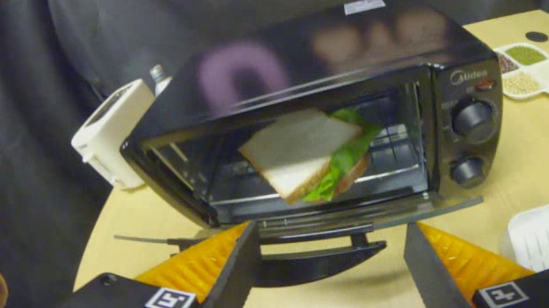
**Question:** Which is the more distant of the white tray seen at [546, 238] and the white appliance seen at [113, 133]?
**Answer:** The white appliance.

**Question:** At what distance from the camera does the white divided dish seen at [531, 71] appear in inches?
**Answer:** Approx. 12.6 inches.

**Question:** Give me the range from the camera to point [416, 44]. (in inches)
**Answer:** Approx. 7.1 inches.

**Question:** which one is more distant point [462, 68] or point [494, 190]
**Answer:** Point [494, 190].

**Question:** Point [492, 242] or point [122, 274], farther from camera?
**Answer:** Point [122, 274].

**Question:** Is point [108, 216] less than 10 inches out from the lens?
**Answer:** No.

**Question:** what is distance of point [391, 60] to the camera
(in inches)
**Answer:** Approx. 6.9 inches.

